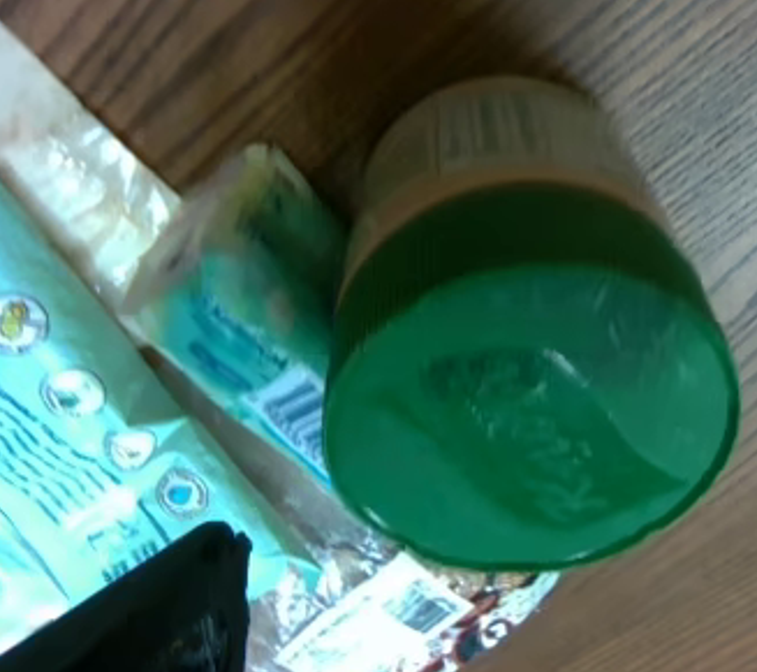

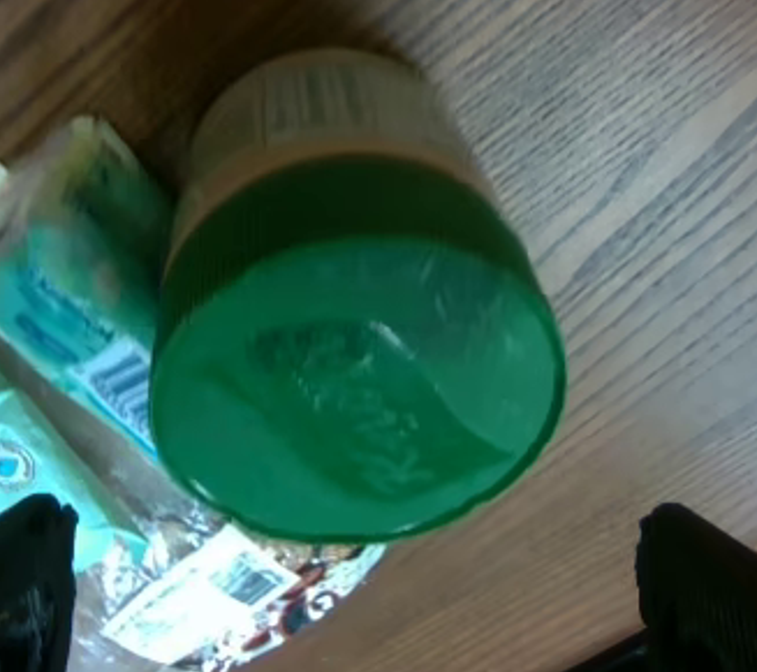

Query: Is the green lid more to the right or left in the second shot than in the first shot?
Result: Left.
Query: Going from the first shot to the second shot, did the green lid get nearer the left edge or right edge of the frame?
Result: Left edge.
